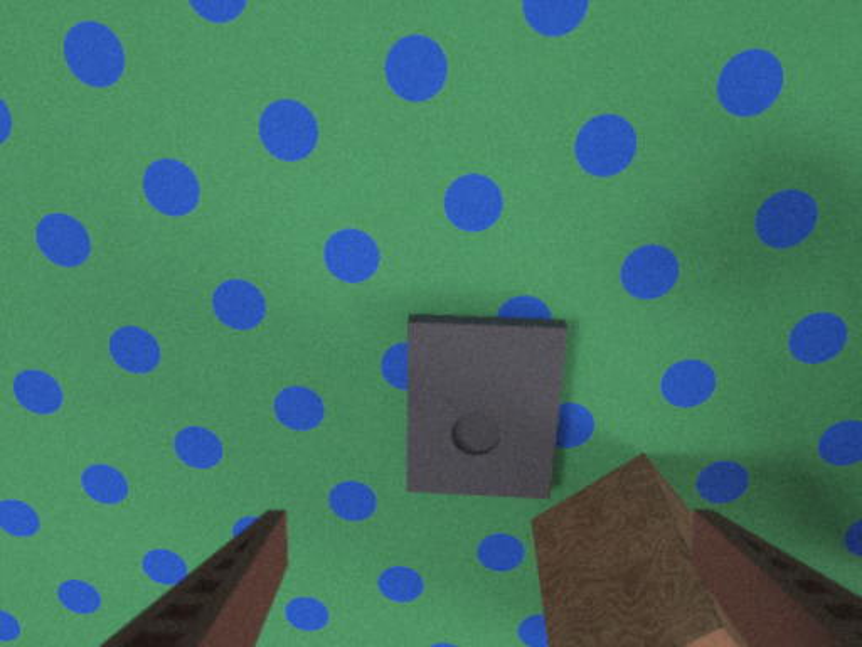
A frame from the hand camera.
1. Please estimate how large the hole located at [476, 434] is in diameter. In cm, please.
about 2.1 cm
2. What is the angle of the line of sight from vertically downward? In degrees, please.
about 22°
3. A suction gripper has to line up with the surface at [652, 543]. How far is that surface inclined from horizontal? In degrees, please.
about 90°
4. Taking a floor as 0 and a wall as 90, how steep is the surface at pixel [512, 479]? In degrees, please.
about 0°
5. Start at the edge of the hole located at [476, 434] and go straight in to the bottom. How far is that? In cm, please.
about 0.4 cm
